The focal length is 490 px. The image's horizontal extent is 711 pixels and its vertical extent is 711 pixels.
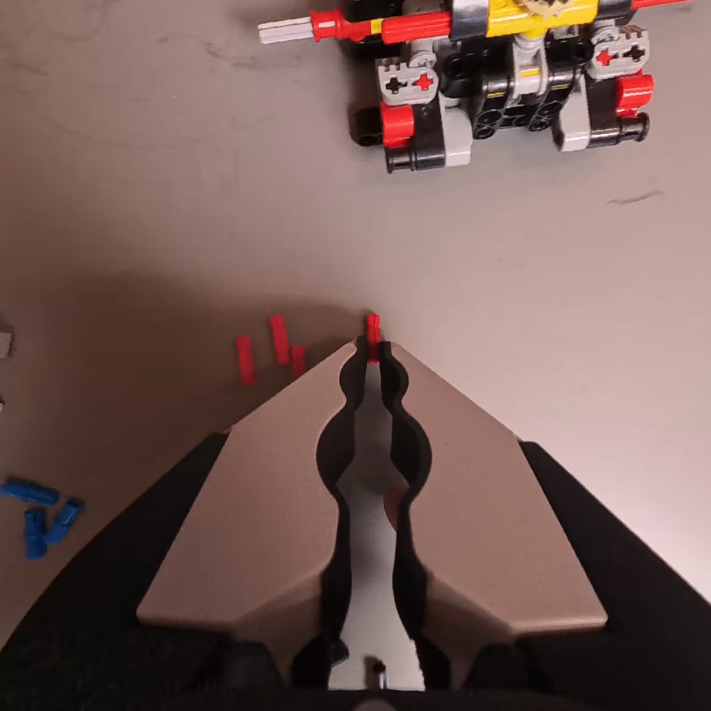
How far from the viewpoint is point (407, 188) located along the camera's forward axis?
158 mm

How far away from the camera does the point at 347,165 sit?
160 millimetres

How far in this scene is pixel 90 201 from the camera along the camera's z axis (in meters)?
0.164

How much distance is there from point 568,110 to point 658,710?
0.455 feet

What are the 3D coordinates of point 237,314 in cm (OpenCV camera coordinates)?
(-3.7, -1.3, 15.9)

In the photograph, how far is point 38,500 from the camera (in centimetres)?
15.5

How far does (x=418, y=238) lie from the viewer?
0.515ft

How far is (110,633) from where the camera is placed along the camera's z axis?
0.201 feet

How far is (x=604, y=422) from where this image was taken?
0.491 ft

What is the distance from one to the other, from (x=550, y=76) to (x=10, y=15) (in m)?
0.168

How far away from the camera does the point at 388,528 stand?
6.00 inches

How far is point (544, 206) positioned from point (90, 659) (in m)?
0.158

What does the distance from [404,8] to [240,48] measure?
5.7cm

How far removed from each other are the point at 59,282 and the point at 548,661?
171mm

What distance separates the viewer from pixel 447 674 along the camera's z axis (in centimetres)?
14.5

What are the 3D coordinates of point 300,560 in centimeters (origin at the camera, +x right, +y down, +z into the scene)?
(-0.8, 3.0, 7.0)

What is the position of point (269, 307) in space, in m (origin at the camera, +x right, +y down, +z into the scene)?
(-0.027, -0.015, 0.159)
